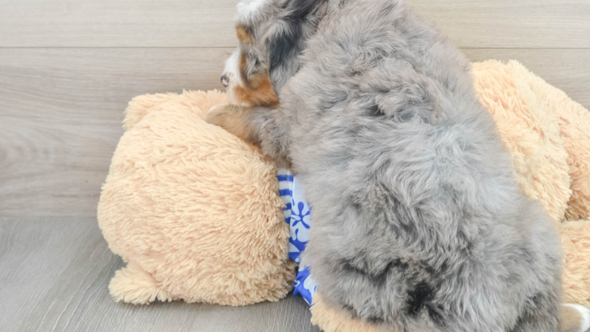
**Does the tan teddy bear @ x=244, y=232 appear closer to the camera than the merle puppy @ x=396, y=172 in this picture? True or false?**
False

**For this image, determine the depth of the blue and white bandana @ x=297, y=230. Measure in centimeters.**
74 cm

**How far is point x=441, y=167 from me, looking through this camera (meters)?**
0.62 m

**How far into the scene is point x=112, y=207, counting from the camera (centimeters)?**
75 cm

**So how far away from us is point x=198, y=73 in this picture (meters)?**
0.86 m

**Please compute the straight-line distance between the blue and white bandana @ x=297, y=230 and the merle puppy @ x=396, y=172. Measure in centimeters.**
17 cm

